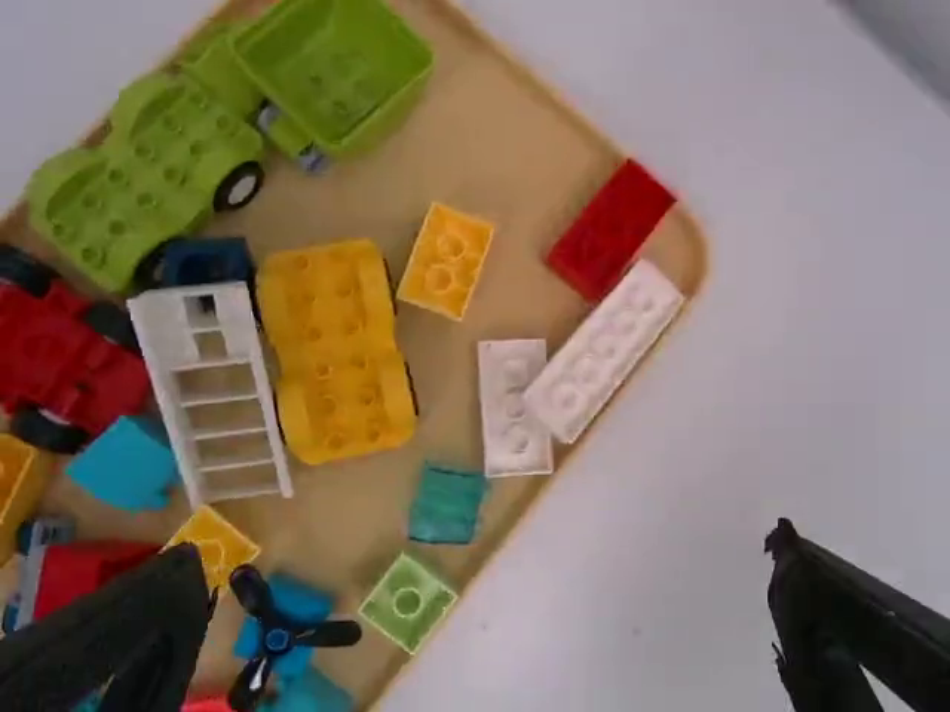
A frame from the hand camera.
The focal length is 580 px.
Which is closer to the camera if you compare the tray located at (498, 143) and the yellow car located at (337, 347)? The yellow car
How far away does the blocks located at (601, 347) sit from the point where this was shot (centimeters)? 27.9 cm
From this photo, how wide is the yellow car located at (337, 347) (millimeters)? 53 mm
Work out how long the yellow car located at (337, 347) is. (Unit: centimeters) 9.7 cm
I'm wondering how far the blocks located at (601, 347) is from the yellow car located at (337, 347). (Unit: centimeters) 12.3 cm
